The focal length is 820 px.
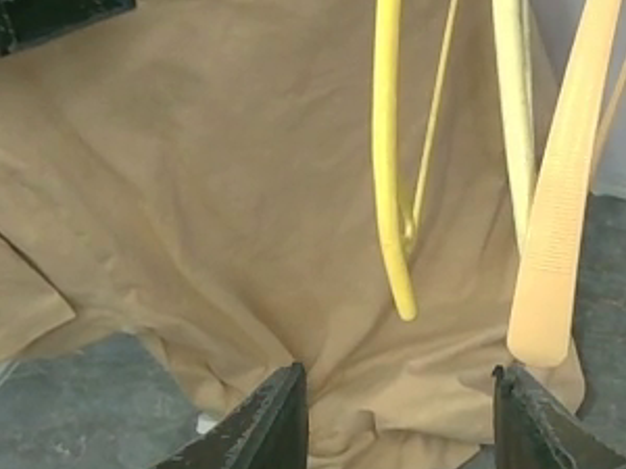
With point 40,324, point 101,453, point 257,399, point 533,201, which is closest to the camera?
point 257,399

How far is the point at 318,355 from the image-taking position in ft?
2.364

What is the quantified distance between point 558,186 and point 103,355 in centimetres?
69.3

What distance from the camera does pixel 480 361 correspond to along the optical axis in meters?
0.659

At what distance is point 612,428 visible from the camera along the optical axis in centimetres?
66.2

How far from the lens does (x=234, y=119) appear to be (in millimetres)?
594

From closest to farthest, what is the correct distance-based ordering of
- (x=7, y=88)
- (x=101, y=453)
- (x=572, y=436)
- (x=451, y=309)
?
(x=572, y=436) < (x=7, y=88) < (x=451, y=309) < (x=101, y=453)

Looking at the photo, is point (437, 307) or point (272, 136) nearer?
point (272, 136)

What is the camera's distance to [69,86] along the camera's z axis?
528 millimetres

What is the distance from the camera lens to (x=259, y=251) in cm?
67.0

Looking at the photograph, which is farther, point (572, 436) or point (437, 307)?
point (437, 307)

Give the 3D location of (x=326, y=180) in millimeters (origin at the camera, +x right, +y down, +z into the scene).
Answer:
(12, -43, 661)

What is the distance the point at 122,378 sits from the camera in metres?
0.872

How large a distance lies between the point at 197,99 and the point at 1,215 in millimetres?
148

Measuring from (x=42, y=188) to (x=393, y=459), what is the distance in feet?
1.156

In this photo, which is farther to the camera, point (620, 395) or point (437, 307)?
point (437, 307)

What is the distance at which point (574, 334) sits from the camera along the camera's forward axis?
28.93 inches

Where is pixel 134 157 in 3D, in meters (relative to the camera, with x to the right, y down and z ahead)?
(-0.118, -0.051, 0.569)

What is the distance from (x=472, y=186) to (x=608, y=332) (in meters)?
0.186

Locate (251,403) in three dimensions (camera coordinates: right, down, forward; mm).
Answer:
(-9, 26, 124)

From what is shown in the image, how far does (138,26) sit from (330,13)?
13.3 cm

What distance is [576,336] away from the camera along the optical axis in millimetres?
732

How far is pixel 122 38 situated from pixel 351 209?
23.7 centimetres
